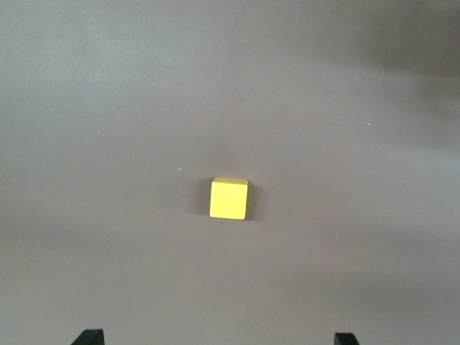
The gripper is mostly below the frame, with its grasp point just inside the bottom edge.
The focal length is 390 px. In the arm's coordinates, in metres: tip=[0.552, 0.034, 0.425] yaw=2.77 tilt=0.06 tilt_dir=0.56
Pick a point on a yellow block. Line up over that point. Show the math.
Yellow block: at (229, 193)
Going straight down, the gripper lands at: (249, 192)
Gap right in the picture ≈ -0.026 m
Gap up in the picture ≈ 0.006 m
Picture right, in the arm's axes = (cos(yaw), sin(yaw)) = (cos(2.77), sin(2.77)) = (-0.932, 0.363)
Picture up, in the arm's axes = (-sin(yaw), cos(yaw)) = (-0.363, -0.932)
Move = gap right · picture right + gap up · picture up = -0.026 · (-0.932, 0.363) + 0.006 · (-0.363, -0.932) = (0.022, -0.015) m
New position = tip + move = (0.552, 0.034) + (0.022, -0.015) = (0.574, 0.019) m
Length of the move = √(0.022² + (-0.015)²) = 0.027 m
Lined up to begin with (within 0.02 m)? 0.027 ≥ 0.02, so no
